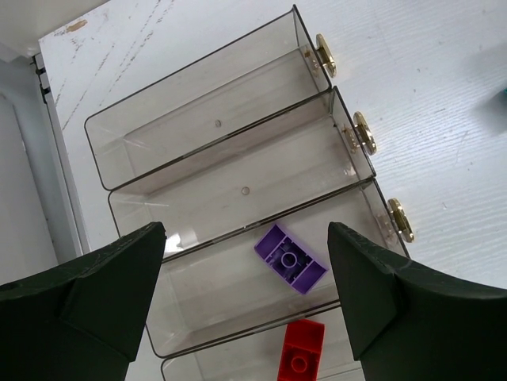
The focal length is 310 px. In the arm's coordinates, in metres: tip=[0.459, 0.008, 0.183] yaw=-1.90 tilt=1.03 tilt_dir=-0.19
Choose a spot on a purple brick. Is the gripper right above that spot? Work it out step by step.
Purple brick: at (290, 259)
Going straight down, the gripper lands at: (283, 230)
Gap right in the picture ~ 0.007 m
Gap up in the picture ~ -0.025 m
Picture right, in the arm's axes = (cos(yaw), sin(yaw)) = (cos(-1.90), sin(-1.90)) = (-0.323, -0.946)
Picture up, in the arm's axes = (-sin(yaw), cos(yaw)) = (0.946, -0.323)
Move = gap right * picture right + gap up * picture up = 0.007 * (-0.323, -0.946) + (-0.025) * (0.946, -0.323) = (-0.026, 0.001) m
Goal = tip + move = (0.459, 0.008) + (-0.026, 0.001) = (0.433, 0.009) m
Distance to move = sqrt((-0.026)**2 + 0.001**2) = 0.026 m
Lined up (within 0.02 m)? 0.026 >= 0.02, so no
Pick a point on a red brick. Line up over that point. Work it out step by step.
Red brick: at (302, 353)
Going straight down, the gripper lands at: (283, 230)
Gap right in the picture ~ 0.015 m
Gap up in the picture ~ -0.103 m
Picture right, in the arm's axes = (cos(yaw), sin(yaw)) = (cos(-1.90), sin(-1.90)) = (-0.323, -0.946)
Picture up, in the arm's axes = (-sin(yaw), cos(yaw)) = (0.946, -0.323)
Move = gap right * picture right + gap up * picture up = 0.015 * (-0.323, -0.946) + (-0.103) * (0.946, -0.323) = (-0.102, 0.019) m
Goal = tip + move = (0.459, 0.008) + (-0.102, 0.019) = (0.357, 0.027) m
Distance to move = sqrt((-0.102)**2 + 0.019**2) = 0.104 m
Lined up before moving (within 0.02 m)? 0.104 >= 0.02, so no
